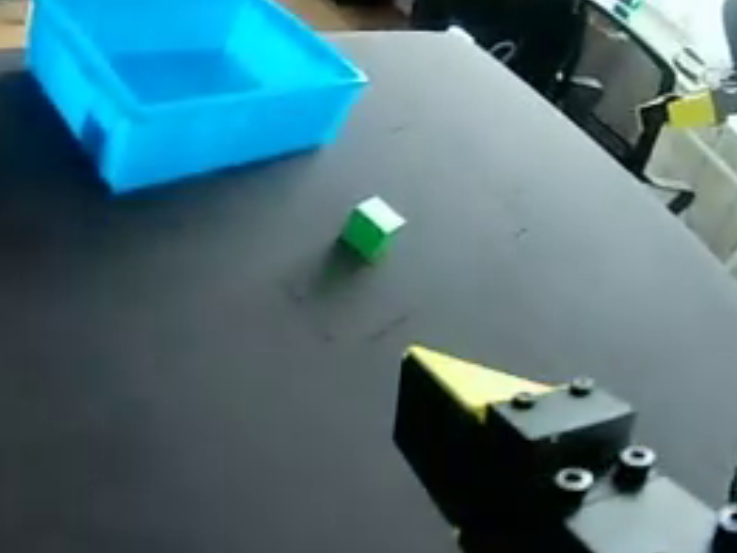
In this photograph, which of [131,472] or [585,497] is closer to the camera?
[585,497]

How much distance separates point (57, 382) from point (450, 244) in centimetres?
32.8

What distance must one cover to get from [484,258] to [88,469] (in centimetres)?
35.8

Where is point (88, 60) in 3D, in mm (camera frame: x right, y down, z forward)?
(-169, -131, 317)

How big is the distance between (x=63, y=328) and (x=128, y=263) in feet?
0.21

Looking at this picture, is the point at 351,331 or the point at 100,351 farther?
the point at 351,331

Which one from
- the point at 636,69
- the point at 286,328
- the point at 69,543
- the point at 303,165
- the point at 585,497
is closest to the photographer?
the point at 585,497

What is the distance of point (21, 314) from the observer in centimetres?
26.7

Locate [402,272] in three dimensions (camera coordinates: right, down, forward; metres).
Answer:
(0.025, -0.003, 0.437)

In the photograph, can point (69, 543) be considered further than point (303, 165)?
No

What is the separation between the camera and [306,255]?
402 mm

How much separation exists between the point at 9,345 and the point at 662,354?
554 millimetres

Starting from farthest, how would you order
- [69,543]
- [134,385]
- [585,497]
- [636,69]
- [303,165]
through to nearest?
1. [636,69]
2. [303,165]
3. [134,385]
4. [69,543]
5. [585,497]

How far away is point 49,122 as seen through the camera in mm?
363

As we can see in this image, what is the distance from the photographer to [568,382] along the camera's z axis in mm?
444

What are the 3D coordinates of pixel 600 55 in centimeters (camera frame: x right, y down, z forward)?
(87.4, -71.3, 192.5)

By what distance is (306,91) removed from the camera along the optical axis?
1.360ft

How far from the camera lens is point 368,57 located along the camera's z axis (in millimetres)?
686

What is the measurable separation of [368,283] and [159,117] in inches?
7.07

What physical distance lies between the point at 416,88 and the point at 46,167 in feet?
1.54

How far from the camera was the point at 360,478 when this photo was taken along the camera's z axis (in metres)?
0.31

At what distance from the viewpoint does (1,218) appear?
29.4 centimetres

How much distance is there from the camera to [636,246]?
68.4 cm
